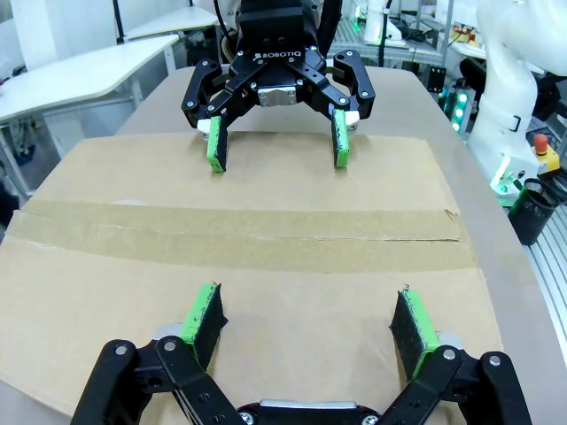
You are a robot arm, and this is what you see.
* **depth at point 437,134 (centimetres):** 47.7
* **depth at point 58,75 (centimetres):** 93.8
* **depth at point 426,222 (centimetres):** 19.2
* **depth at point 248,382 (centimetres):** 12.9
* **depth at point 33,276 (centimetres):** 16.6
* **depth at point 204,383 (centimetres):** 7.9
